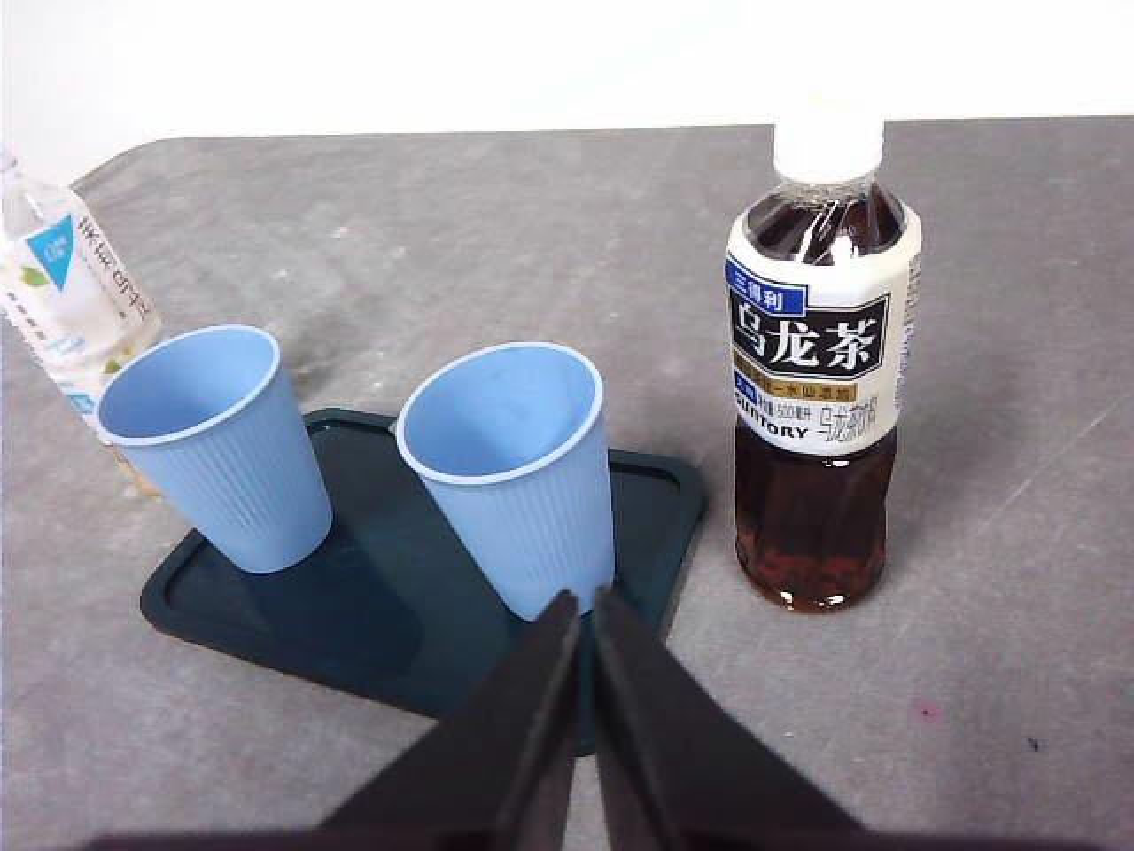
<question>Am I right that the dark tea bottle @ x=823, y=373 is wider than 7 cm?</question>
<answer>No.</answer>
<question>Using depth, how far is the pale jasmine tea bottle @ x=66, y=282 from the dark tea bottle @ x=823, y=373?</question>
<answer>37.0 cm.</answer>
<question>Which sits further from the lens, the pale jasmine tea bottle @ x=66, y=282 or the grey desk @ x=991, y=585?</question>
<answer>The pale jasmine tea bottle.</answer>
